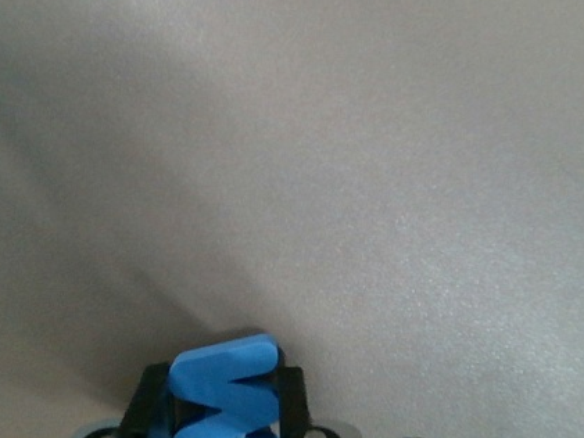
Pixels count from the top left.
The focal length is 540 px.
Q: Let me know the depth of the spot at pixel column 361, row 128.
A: It's roughly 16 centimetres from the lens.
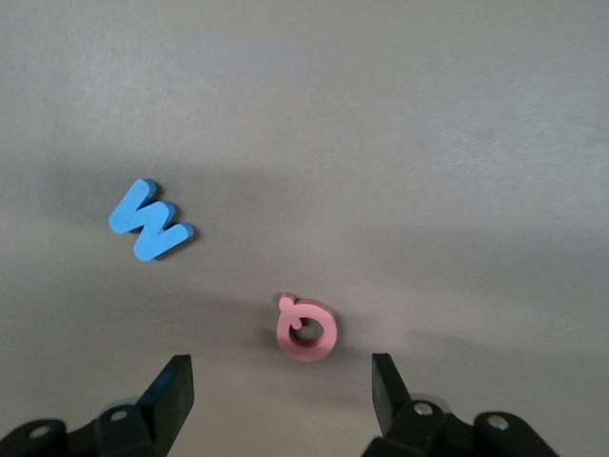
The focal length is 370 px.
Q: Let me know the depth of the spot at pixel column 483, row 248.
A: It's roughly 19 centimetres from the lens.
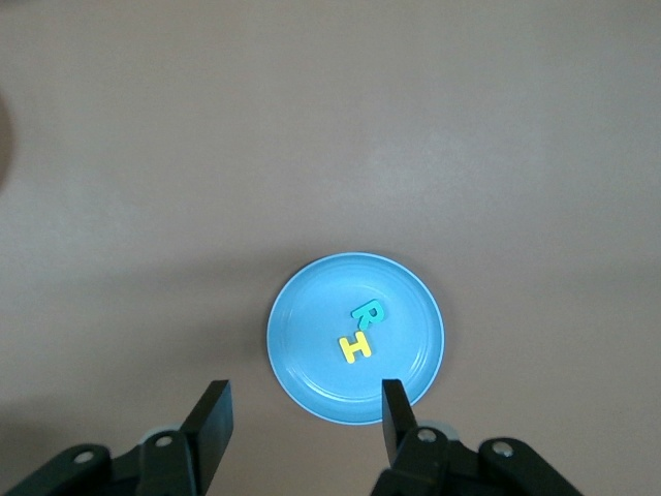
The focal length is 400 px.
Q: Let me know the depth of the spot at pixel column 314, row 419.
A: It's roughly 48 centimetres from the lens.
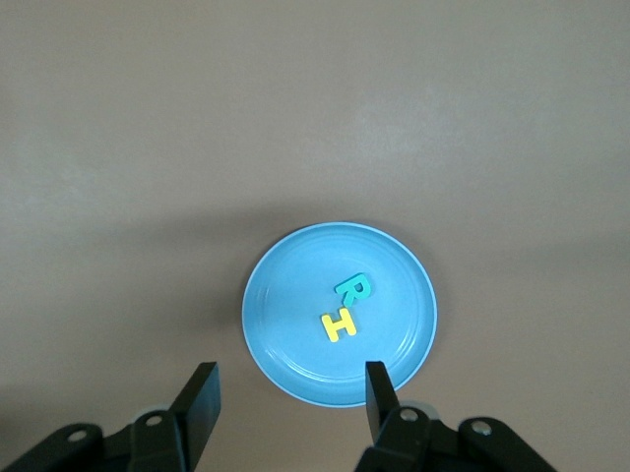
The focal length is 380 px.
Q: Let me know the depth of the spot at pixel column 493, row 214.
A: It's roughly 39 centimetres from the lens.
